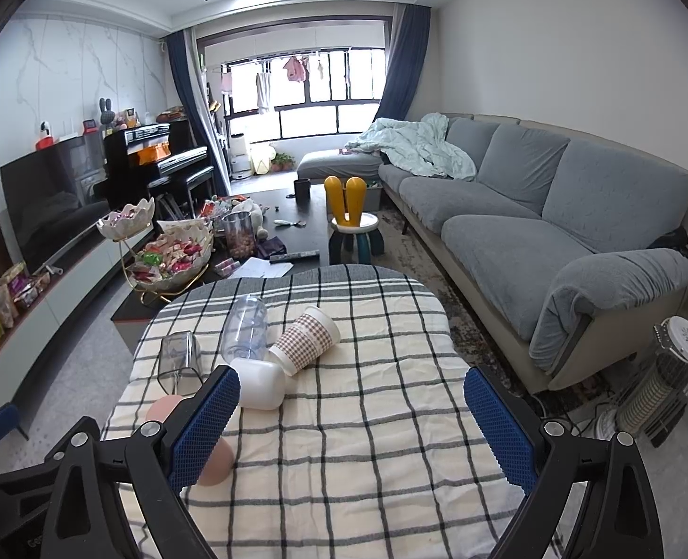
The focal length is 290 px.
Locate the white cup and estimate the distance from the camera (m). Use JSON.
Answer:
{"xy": [260, 382], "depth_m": 0.327}

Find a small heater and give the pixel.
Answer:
[663, 382]

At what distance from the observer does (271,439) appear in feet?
1.018

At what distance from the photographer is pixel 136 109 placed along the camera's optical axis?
6.688 ft

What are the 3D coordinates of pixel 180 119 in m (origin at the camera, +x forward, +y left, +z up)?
(2.583, 1.892, 1.844)

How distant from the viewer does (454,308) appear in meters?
1.275

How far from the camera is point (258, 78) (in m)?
3.368

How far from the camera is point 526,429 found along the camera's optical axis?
63 mm

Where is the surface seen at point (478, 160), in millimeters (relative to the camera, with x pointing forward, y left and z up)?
(1817, -963, 869)

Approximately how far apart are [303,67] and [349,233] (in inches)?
125.91

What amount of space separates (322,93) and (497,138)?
330.3 cm

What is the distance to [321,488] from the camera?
0.257 meters

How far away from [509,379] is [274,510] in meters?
0.937

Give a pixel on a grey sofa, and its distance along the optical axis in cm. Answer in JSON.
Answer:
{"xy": [536, 227], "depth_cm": 104.9}

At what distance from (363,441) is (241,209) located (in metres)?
1.023

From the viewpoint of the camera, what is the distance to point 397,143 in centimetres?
227.4

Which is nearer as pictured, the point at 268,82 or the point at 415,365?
the point at 415,365

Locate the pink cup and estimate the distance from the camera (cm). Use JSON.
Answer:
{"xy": [216, 463], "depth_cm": 25.3}

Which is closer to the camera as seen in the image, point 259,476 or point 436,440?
point 259,476

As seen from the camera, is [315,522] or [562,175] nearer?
[315,522]

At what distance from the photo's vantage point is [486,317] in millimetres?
910
